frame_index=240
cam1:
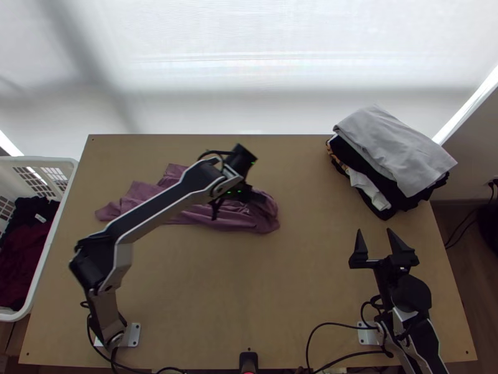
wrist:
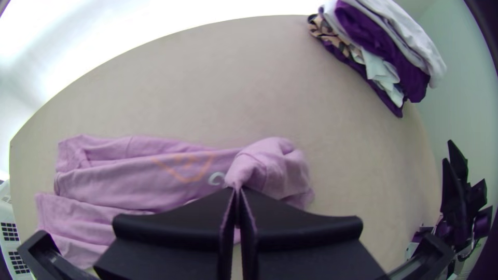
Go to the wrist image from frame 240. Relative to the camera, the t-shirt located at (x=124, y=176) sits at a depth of 196 mm.
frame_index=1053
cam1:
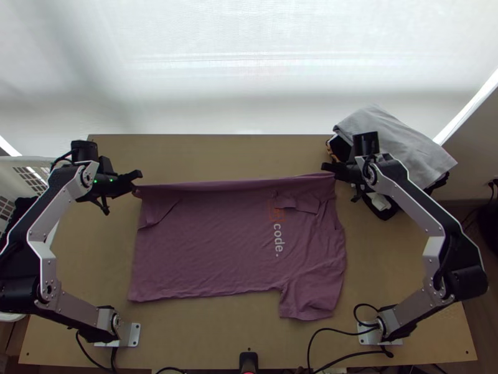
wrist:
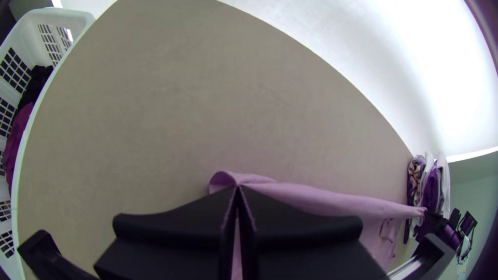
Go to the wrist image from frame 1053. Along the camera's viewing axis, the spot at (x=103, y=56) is 162 mm out.
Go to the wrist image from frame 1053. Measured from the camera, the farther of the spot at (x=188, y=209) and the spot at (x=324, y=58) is the spot at (x=324, y=58).
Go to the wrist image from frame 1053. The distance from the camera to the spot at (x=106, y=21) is 166 mm.
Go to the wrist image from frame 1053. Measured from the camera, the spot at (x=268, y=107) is 228 mm away.
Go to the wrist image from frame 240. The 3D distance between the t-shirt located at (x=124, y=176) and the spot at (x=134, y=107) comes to 113 mm.
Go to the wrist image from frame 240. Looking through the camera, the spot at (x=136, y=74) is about 262 mm away.
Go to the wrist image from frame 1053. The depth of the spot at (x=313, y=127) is 250 mm.
